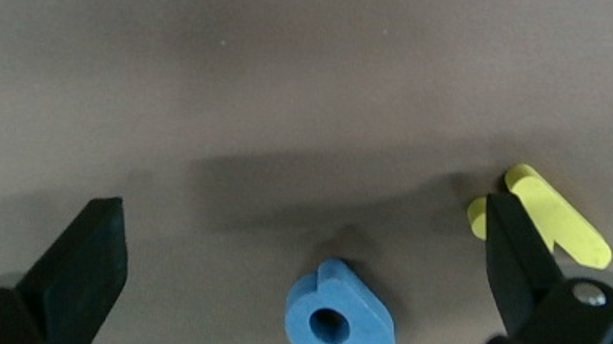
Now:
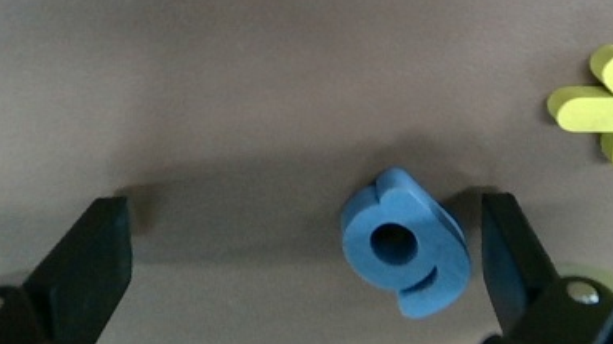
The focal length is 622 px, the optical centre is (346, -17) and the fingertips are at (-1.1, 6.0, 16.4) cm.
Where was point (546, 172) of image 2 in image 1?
[459, 271]
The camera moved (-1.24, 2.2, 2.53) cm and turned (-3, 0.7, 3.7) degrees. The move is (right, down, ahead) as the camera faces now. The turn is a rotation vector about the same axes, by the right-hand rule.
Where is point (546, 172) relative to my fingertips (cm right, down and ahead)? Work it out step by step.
Match in image 1: (459, 271)
Lens distortion: small
With the camera's turn undone = (459, 271) rotated by (3, -0.7, -3.7) degrees = (466, 224)
Disparity in x = 466 - 546 = -80 px
Pixels from centre = 466 - 346 = 120 px
Depth = (focal length × move right - pixels from centre × move ahead) / disparity = (622 × (-1.24) - 120 × 2.53) / (-80) = (-771.28 - 303.6) / (-80) = -1074.88 / (-80) = 13.4 cm
Right of the camera = (x - centre x) × depth / focal length = (546 - 346) × 13.4 / 622 = 4.3 cm
Down from the camera = (y - centre y) × depth / focal length = (172 - (-17)) × 13.4 / 622 = 4.1 cm
From the fingertips = (right, down, depth) - fingertips = (4.3, 4.1, 13.4) - (-1.1, 6.0, 16.4) = (5.4, -1.9, -3.0) cm
Between the fingers? no
